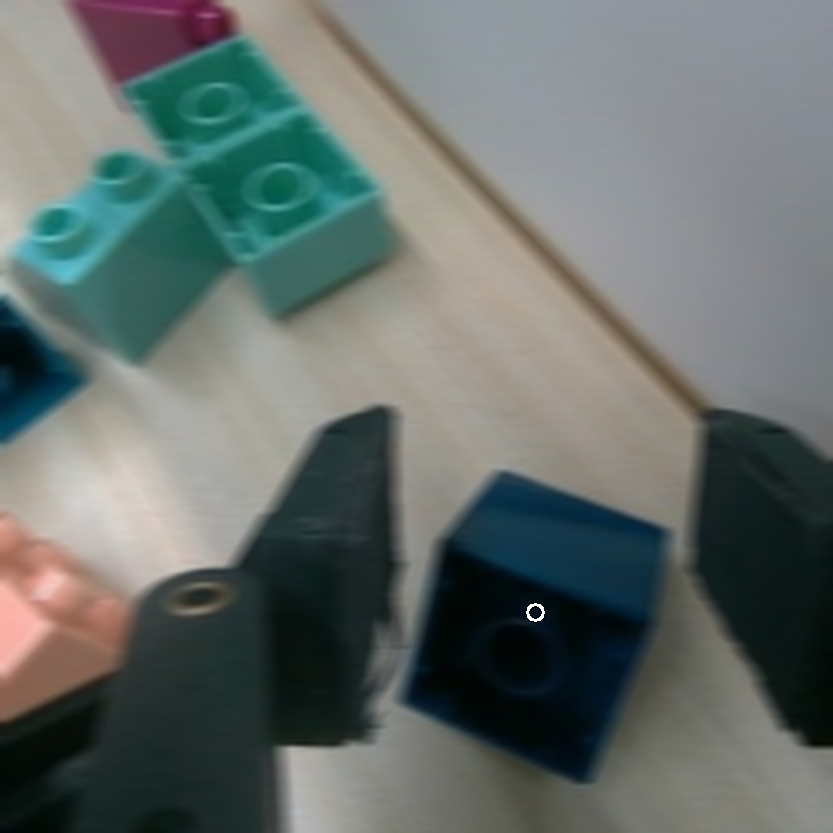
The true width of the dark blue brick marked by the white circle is 1.2 inches.
